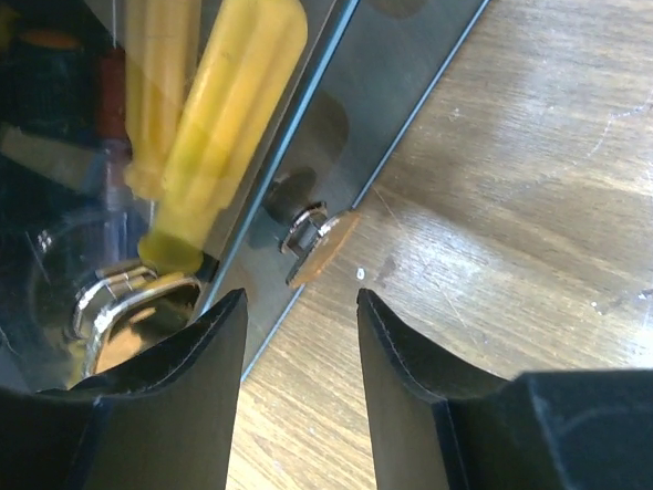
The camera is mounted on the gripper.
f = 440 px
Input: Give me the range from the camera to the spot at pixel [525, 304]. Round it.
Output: 17 centimetres
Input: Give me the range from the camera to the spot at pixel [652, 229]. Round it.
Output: 14 centimetres
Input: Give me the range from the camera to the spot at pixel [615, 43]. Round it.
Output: 14 centimetres
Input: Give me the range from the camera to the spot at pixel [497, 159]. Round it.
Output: 16 centimetres
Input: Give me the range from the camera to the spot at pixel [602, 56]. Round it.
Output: 14 centimetres
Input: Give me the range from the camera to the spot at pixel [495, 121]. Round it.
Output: 16 centimetres
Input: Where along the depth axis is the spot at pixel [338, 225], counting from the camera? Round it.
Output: 18 centimetres
